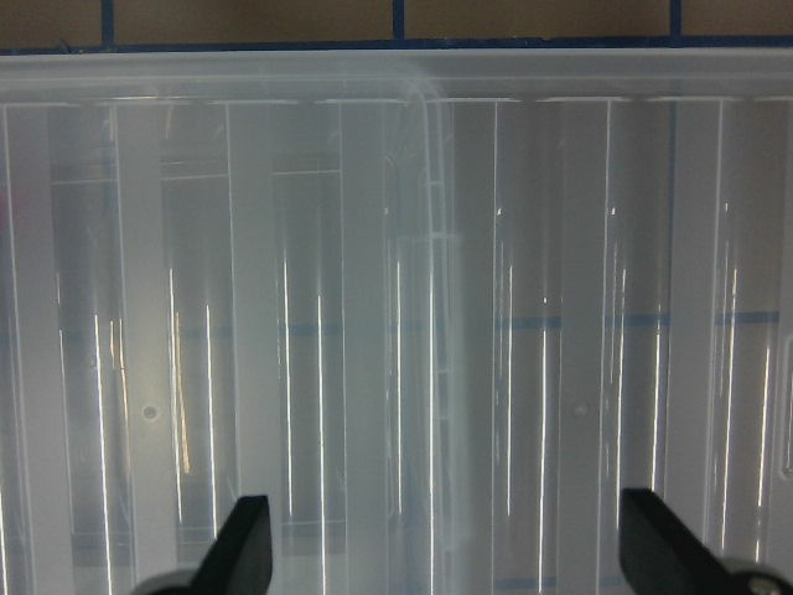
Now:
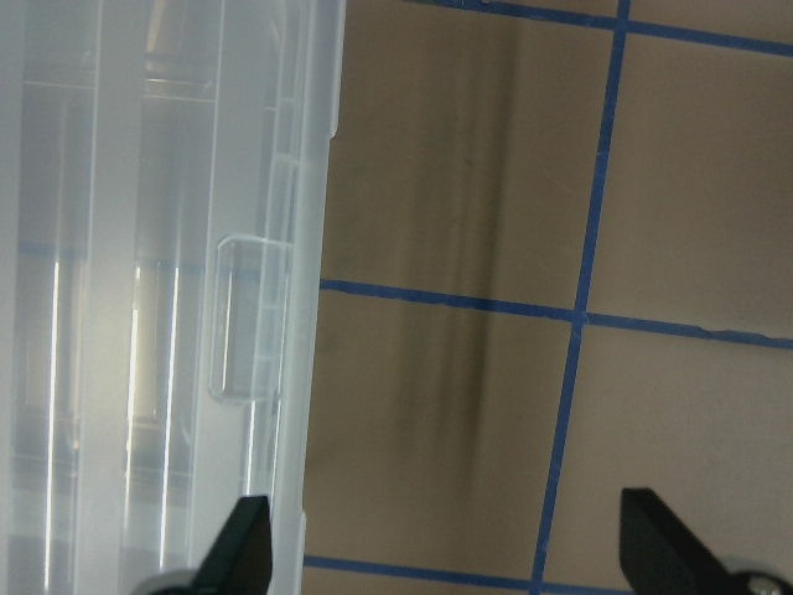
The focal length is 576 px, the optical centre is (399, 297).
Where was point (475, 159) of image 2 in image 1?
[561, 187]
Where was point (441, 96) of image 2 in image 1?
[521, 134]
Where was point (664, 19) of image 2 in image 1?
[716, 28]
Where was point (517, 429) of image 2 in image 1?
[637, 429]
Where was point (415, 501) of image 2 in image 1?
[553, 511]
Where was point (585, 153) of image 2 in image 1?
[662, 164]
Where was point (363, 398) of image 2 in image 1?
[491, 424]
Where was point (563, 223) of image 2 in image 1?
[651, 233]
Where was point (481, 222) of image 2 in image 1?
[575, 244]
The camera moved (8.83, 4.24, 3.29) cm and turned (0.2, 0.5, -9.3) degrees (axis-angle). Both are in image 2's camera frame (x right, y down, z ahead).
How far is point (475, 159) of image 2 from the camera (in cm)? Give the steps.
Match in image 1: (561, 187)
Lens distortion: small
Without the rotation = (561, 187) rotated by (-0.2, -0.5, 9.3) degrees = (571, 216)
Parallax in x = 571 - 475 = 96 px
Pixels from centre = 571 - 399 = 172 px
Depth = (focal length * move right - pixels from centre * move ahead) / parallax = (576 * 8.83 - 172 * 3.29) / 96 = (5086.08 - 565.88) / 96 = 4520.2 / 96 = 47.1 cm
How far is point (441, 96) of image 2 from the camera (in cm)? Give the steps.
Match in image 1: (521, 134)
Lens distortion: small
Without the rotation = (521, 134) rotated by (-0.2, -0.5, 9.3) degrees = (540, 158)
Parallax in x = 540 - 441 = 99 px
Pixels from centre = 540 - 399 = 141 px
Depth = (focal length * move right - pixels from centre * move ahead) / parallax = (576 * 8.83 - 141 * 3.29) / 99 = (5086.08 - 463.89) / 99 = 4622.19 / 99 = 46.7 cm
